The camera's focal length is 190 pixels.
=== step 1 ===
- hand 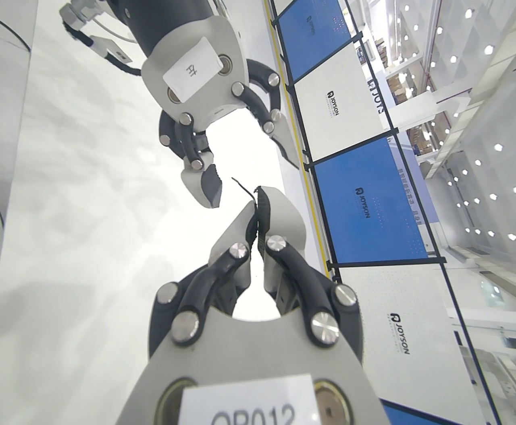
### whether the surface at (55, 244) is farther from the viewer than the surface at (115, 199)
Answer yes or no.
no

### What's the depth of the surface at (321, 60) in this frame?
248.4 cm

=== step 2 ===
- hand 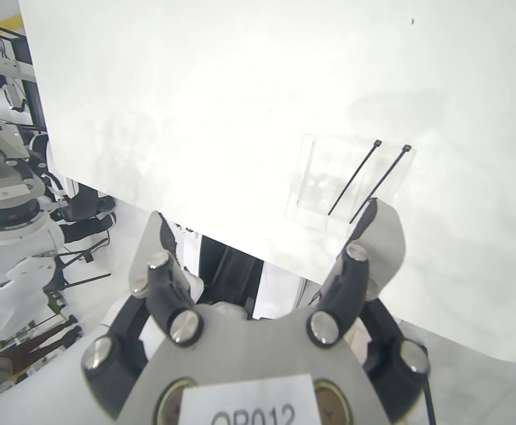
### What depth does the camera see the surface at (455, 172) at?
16.6 cm

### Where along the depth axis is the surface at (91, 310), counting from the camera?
307.8 cm

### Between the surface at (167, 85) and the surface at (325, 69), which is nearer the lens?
the surface at (325, 69)

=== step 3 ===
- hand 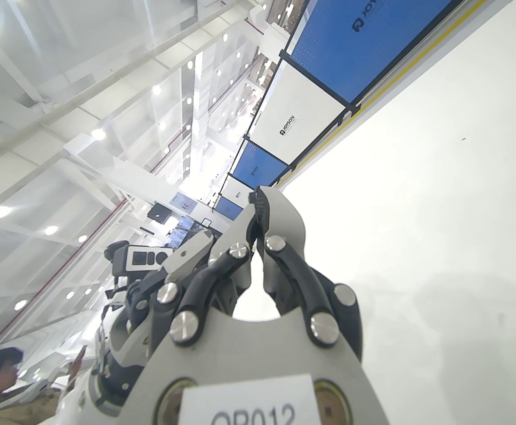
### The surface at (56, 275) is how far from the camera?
587.4 cm

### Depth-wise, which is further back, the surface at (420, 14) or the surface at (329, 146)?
the surface at (329, 146)

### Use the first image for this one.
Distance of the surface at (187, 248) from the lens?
31.5 cm

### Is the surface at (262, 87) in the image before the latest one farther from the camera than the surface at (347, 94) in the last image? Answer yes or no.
no

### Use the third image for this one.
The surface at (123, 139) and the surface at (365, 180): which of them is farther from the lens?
the surface at (123, 139)

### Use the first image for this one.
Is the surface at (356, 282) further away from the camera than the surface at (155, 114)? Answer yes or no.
yes

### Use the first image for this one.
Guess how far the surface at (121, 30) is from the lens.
31.3 cm

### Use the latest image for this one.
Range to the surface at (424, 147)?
23.9 cm

